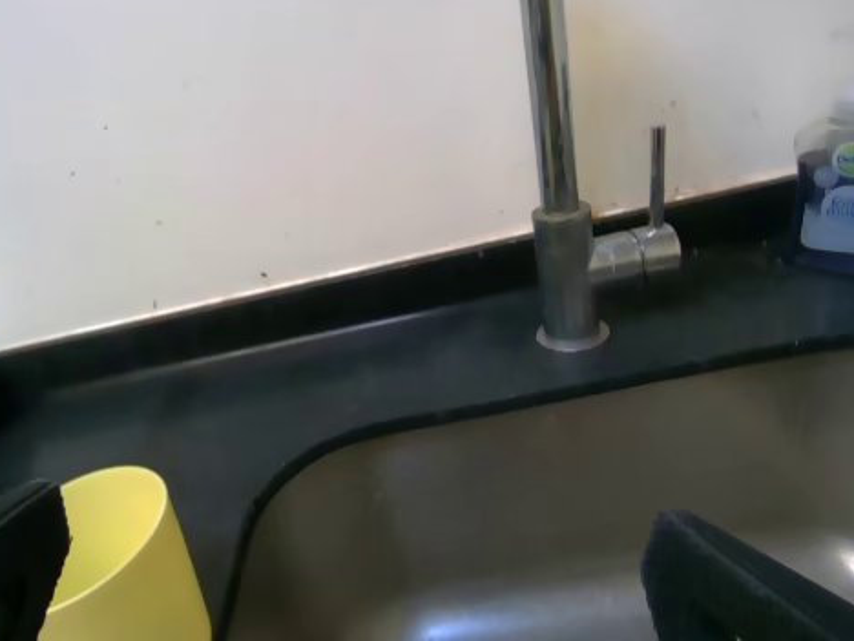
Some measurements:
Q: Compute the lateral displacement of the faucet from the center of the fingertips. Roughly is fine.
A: 13 centimetres to the right.
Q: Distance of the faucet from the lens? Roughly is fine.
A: 39 centimetres.
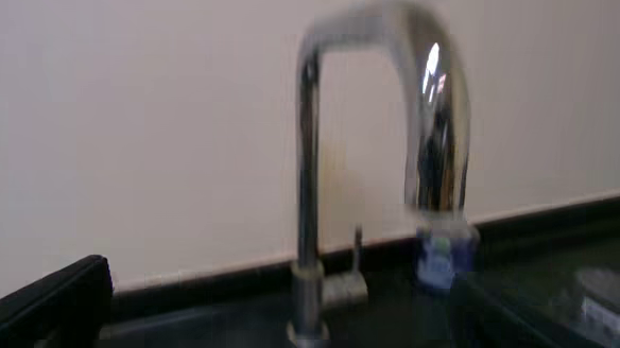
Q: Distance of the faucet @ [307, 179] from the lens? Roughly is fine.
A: 38 centimetres.
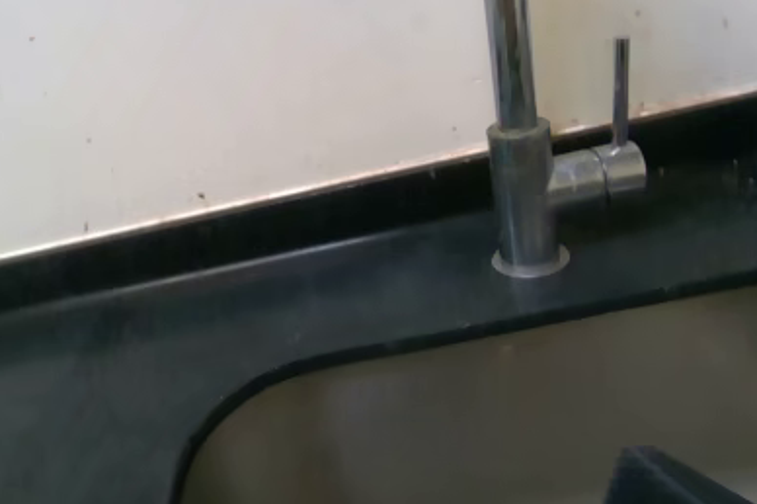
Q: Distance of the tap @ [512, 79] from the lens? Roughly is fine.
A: 39 centimetres.
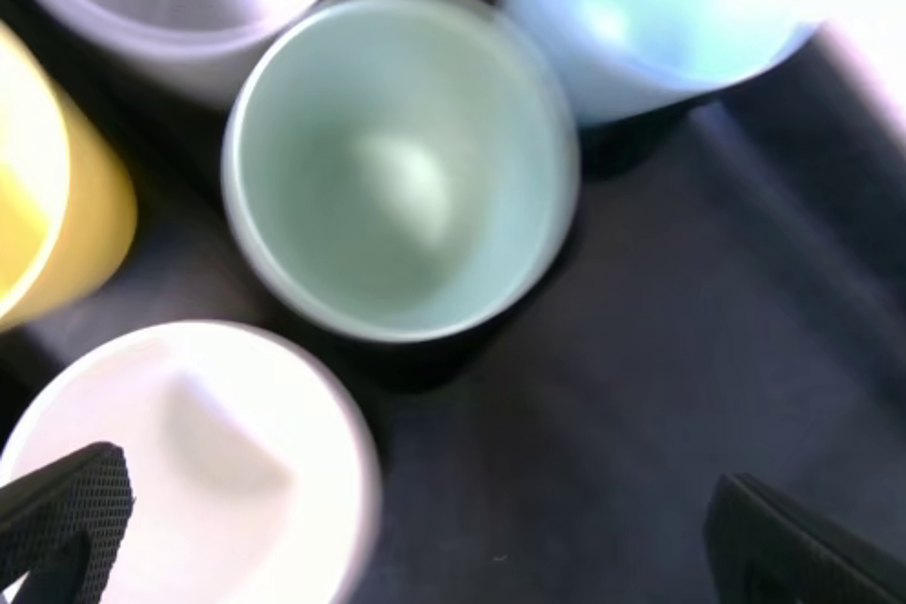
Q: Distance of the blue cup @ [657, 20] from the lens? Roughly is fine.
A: 16 centimetres.
